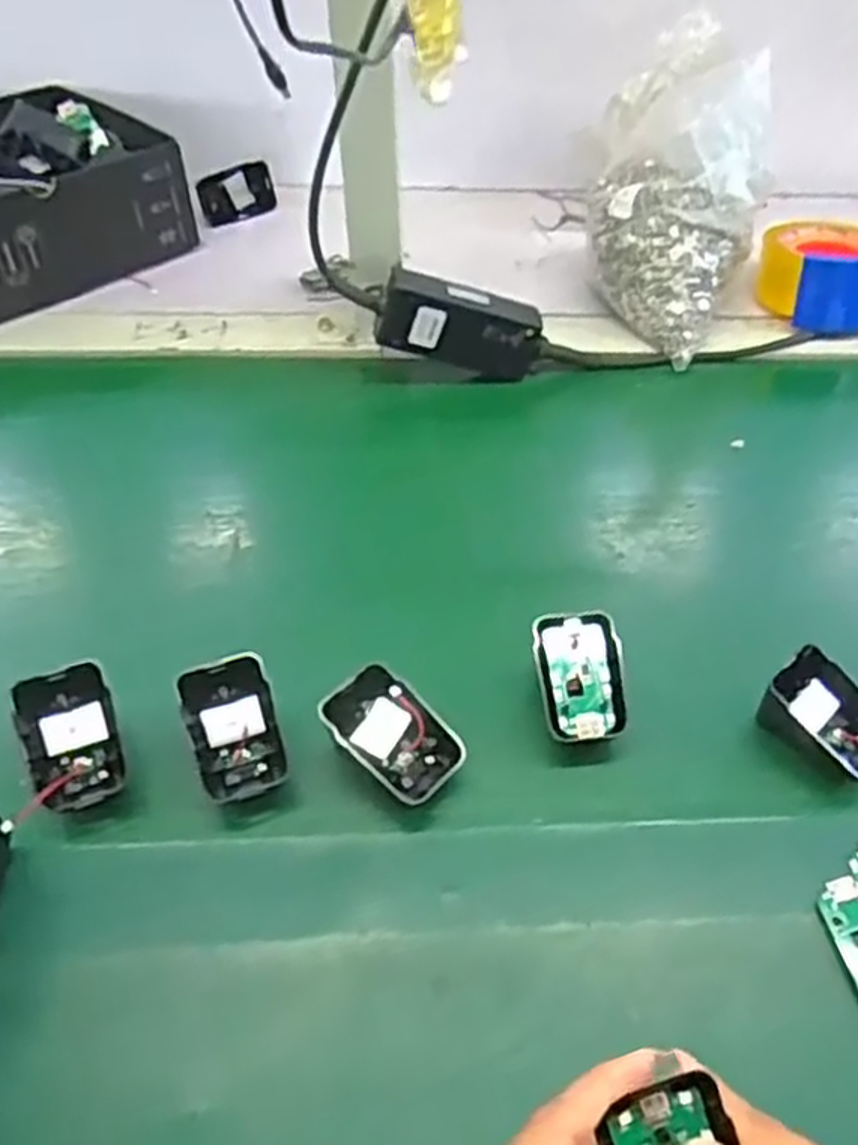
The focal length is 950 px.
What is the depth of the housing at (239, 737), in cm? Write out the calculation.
Edge pixels: (214, 662), (255, 798)
True span: about 7.0 cm
Span in pixels = sqrt((255 - 214)^2 + (798 - 662)^2) = 142 px
Distance from the camera = focal length * true span / span in pixels = 950 * 7.0 / 142 = 46.8 cm
